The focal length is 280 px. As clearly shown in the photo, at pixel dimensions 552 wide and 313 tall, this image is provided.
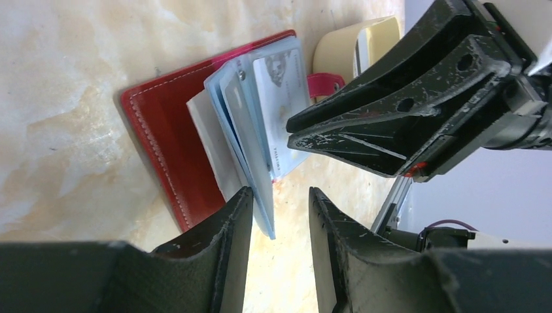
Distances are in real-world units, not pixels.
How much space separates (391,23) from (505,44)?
25.5 cm

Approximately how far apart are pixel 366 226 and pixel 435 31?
1.220 feet

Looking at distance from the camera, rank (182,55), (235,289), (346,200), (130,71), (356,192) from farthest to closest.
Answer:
(356,192)
(346,200)
(182,55)
(130,71)
(235,289)

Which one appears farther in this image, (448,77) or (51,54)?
(448,77)

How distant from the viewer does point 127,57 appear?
0.419 feet

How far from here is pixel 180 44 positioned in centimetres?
15.0

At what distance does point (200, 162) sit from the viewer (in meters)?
0.164

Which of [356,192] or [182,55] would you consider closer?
[182,55]

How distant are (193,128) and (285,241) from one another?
0.144 m

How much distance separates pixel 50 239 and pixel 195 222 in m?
0.068

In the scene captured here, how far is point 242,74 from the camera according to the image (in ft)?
0.574

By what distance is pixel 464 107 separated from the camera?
0.456 ft

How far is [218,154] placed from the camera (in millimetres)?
147

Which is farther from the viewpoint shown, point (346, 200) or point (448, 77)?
point (346, 200)

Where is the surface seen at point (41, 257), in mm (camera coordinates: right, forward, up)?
(-27, 33, -12)

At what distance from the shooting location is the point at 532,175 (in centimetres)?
62.2

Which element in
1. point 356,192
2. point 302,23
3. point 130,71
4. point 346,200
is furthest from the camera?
point 356,192

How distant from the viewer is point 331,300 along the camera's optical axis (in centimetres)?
8.1

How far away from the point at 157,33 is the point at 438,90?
0.463ft

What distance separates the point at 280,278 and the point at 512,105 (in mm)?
211

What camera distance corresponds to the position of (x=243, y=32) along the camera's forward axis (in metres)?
0.189

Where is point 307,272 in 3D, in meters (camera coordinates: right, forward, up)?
(0.033, 0.297, -0.122)

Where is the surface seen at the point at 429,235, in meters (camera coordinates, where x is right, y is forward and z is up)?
(0.262, 0.475, -0.135)
